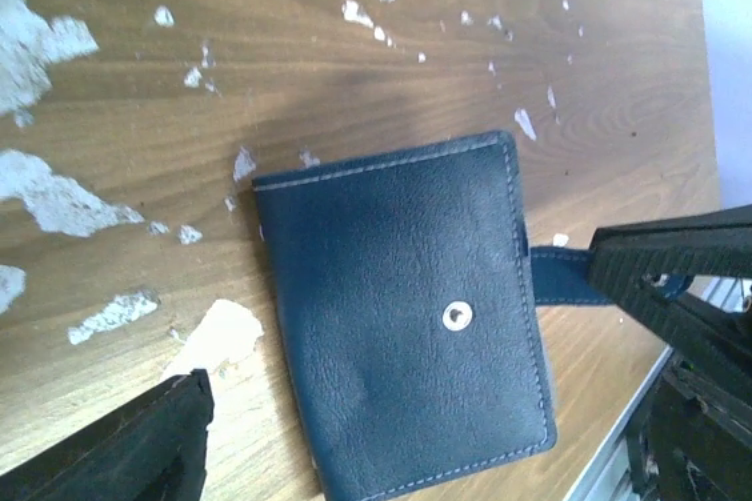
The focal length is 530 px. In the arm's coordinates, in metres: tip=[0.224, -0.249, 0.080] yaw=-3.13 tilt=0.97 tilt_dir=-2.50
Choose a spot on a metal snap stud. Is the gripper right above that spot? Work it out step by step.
Metal snap stud: at (458, 315)
Where the gripper would land: (225, 356)
Offset right in the picture ≈ 0.051 m
Offset up in the picture ≈ 0.008 m
Picture right, in the arm's axes = (cos(yaw), sin(yaw)) = (cos(-3.13), sin(-3.13)) = (-1.000, -0.012)
Picture up, in the arm's axes = (-sin(yaw), cos(yaw)) = (0.012, -1.000)
Move = offset right × picture right + offset up × picture up = 0.051 × (-1.000, -0.012) + 0.008 × (0.012, -1.000) = (-0.051, -0.009) m
Goal = tip + move = (0.224, -0.249) + (-0.051, -0.009) = (0.173, -0.258) m
Distance to move = √((-0.051)² + (-0.009)²) = 0.052 m
Lined up (within 0.02 m)? 0.052 ≥ 0.02, so no
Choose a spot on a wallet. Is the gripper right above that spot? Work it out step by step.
Wallet: at (407, 265)
Where the gripper would land: (225, 356)
Offset right in the picture ≈ 0.037 m
Offset up in the picture ≈ 0.024 m
Picture right, in the arm's axes = (cos(yaw), sin(yaw)) = (cos(-3.13), sin(-3.13)) = (-1.000, -0.012)
Picture up, in the arm's axes = (-sin(yaw), cos(yaw)) = (0.012, -1.000)
Move = offset right × picture right + offset up × picture up = 0.037 × (-1.000, -0.012) + 0.024 × (0.012, -1.000) = (-0.037, -0.024) m
Goal = tip + move = (0.224, -0.249) + (-0.037, -0.024) = (0.187, -0.273) m
Distance to move = √((-0.037)² + (-0.024)²) = 0.044 m
Lined up (within 0.02 m)? 0.044 ≥ 0.02, so no
